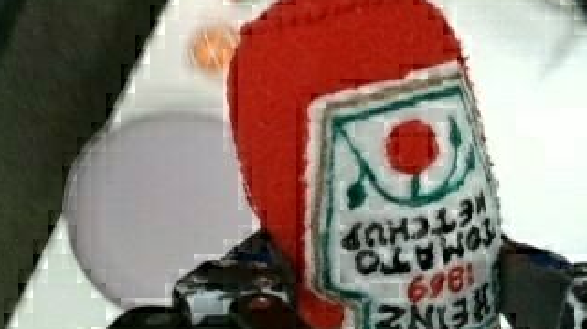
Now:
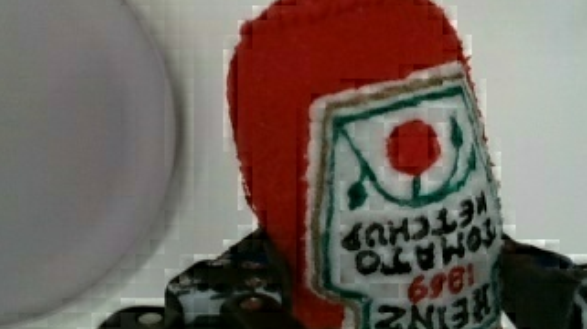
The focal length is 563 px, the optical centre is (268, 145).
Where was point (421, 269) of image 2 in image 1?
moved
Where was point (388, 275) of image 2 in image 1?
moved
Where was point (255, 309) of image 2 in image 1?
on the gripper
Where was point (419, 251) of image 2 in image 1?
moved
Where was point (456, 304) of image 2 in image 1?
moved
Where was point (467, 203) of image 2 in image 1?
moved
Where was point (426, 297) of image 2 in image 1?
moved
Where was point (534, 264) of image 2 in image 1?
on the gripper
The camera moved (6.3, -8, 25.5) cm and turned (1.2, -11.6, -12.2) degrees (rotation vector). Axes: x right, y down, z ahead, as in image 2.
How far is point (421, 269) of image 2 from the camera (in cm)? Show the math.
In image 1: it moved, so can't triangulate
Depth: about 13.1 cm
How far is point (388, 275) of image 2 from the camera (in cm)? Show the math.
In image 1: it moved, so can't triangulate
Depth: about 12.9 cm
